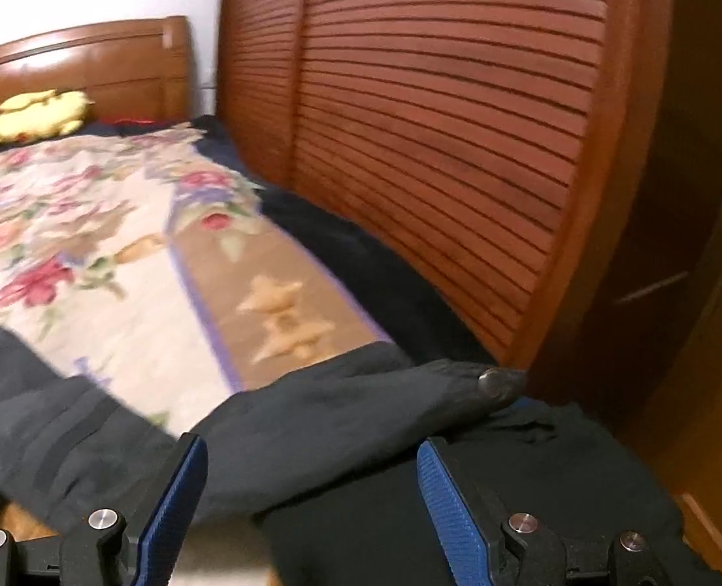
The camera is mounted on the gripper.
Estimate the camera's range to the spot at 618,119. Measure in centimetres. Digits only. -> 28.0
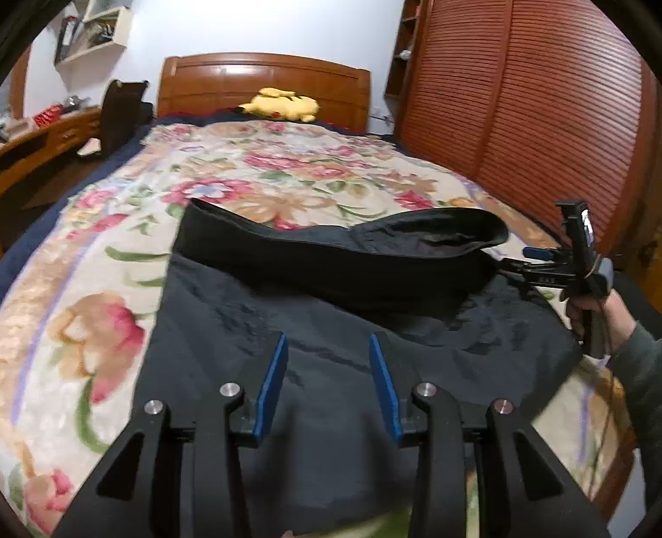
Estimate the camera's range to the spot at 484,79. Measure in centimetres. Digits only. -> 82.3
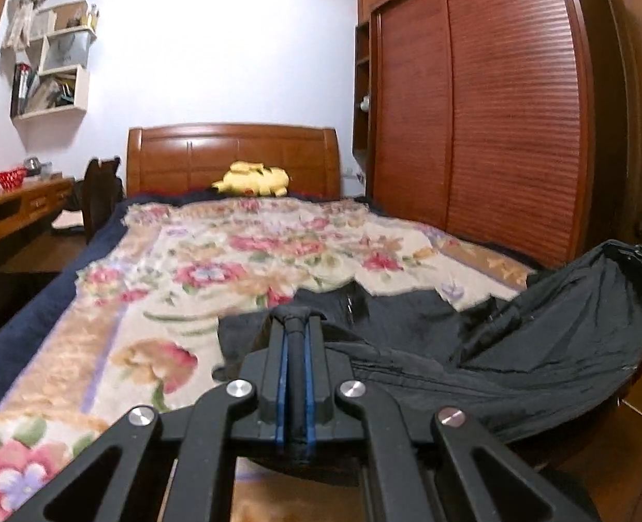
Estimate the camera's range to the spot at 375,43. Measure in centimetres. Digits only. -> 169.9
